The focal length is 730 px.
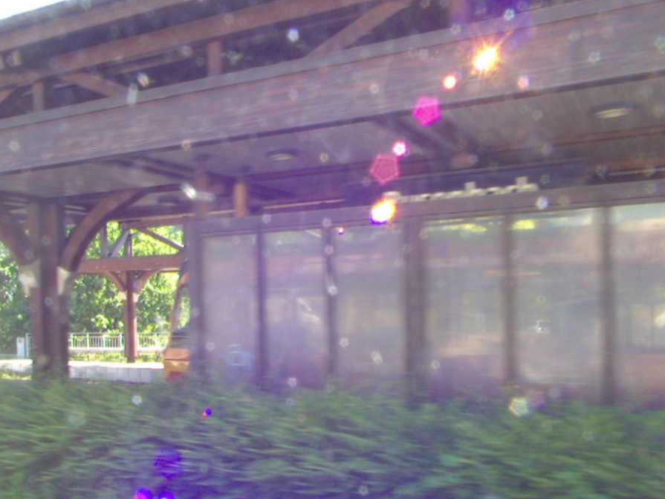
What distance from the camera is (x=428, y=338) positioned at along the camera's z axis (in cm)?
510

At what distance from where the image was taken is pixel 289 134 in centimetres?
519

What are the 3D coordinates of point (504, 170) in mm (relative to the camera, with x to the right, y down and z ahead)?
(1394, -606, 6202)

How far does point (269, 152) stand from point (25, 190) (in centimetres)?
322

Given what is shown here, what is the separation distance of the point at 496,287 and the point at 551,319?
40 cm

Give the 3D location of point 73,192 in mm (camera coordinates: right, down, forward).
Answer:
(-2843, -599, 7866)

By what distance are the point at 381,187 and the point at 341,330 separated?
171cm

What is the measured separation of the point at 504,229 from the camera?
192 inches

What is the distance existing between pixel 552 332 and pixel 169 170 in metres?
3.52

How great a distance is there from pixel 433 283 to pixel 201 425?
72.0 inches

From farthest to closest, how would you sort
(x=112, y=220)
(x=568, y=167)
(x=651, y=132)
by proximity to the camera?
(x=112, y=220), (x=568, y=167), (x=651, y=132)

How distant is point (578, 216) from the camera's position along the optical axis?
15.7ft

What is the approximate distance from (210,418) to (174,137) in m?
2.01

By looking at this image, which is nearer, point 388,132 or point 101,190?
point 388,132

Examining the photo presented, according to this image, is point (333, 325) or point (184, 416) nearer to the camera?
point (184, 416)

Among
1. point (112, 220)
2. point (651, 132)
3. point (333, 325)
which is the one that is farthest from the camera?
point (112, 220)

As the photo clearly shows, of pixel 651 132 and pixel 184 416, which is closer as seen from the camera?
pixel 184 416

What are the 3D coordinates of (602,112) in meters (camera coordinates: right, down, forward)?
(1.75, -0.85, 5.04)

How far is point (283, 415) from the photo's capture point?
4767 mm

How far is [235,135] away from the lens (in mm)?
5165

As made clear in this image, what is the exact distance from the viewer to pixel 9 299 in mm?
37172

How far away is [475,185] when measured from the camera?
20.6 feet

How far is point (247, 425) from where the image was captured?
15.2 ft
